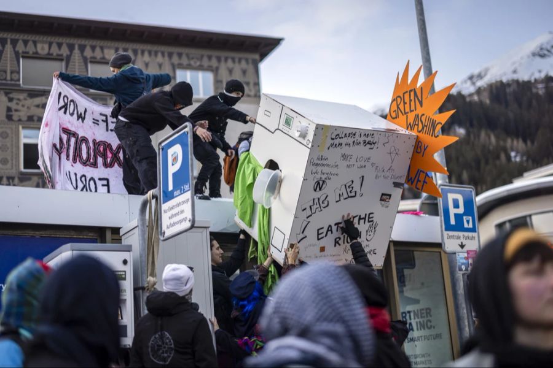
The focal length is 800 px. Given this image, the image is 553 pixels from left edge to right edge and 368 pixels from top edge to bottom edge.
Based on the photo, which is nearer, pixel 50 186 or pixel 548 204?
pixel 50 186

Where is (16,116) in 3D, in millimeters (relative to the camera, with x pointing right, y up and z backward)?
(-10833, 2808, -33562)

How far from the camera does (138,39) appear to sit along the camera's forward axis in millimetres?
35531

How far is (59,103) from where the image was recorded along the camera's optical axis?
10.2 m

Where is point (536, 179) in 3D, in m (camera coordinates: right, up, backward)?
(8.55, 0.15, -26.44)

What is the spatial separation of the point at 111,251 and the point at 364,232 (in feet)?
10.5

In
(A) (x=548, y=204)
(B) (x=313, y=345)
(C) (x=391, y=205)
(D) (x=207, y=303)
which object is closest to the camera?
(B) (x=313, y=345)

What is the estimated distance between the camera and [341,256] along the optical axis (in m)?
8.88

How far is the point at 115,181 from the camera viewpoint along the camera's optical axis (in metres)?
10.5

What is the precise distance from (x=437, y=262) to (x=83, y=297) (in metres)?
9.46

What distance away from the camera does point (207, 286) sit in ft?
25.1

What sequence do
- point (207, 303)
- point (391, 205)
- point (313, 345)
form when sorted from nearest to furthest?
point (313, 345) < point (207, 303) < point (391, 205)

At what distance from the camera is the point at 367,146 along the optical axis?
852cm

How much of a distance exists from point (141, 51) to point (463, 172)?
124 ft

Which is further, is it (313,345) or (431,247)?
(431,247)

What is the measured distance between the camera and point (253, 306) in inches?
282

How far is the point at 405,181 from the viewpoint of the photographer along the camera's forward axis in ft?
30.0

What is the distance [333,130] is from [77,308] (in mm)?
5351

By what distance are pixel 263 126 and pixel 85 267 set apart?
585 cm

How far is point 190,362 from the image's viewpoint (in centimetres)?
557

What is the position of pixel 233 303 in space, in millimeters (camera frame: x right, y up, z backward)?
(-403, -1129, -7598)

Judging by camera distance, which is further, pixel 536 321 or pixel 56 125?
pixel 56 125

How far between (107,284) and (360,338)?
3.32ft
